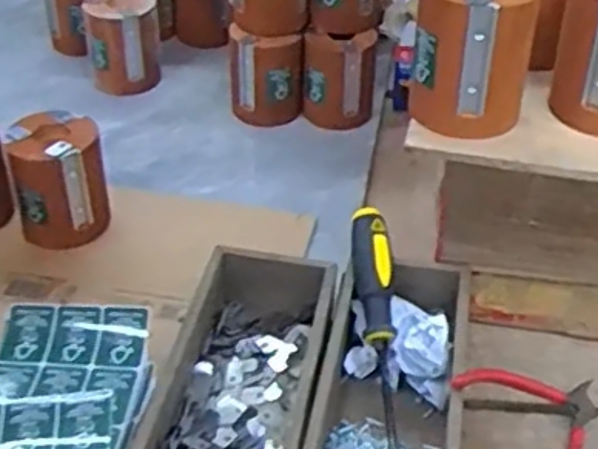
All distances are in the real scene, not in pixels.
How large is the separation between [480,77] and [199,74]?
551 mm

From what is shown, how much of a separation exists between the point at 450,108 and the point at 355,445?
244mm

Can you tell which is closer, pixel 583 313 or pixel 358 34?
pixel 583 313

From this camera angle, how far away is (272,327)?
2.326 ft

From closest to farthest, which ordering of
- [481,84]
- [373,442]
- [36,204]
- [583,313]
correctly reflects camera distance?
[481,84], [373,442], [583,313], [36,204]

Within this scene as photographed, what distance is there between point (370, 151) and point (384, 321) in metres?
0.289

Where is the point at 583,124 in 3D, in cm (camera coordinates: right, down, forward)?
(19.9, -7.0, 59.0)

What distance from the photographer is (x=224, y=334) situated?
0.690 metres

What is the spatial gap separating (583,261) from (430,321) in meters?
0.129

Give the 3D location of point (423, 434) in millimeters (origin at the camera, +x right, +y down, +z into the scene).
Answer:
(91, 152, 635)

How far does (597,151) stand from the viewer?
1.883 feet

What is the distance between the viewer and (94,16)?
96.4cm

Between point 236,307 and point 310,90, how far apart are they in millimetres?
318

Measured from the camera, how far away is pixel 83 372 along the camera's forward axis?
60.3 centimetres

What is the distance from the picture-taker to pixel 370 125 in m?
0.946

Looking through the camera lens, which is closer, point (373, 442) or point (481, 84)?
point (481, 84)

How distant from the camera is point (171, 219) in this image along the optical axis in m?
0.785

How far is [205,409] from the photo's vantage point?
2.084 ft

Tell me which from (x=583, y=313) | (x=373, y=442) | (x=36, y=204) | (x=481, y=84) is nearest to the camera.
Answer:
(x=481, y=84)

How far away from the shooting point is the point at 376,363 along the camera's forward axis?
2.196 feet

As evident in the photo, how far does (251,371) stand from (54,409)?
6.11 inches

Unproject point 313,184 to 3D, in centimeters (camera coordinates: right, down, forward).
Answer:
(1.5, -4.1, 87.1)

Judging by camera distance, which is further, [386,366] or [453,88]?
[386,366]
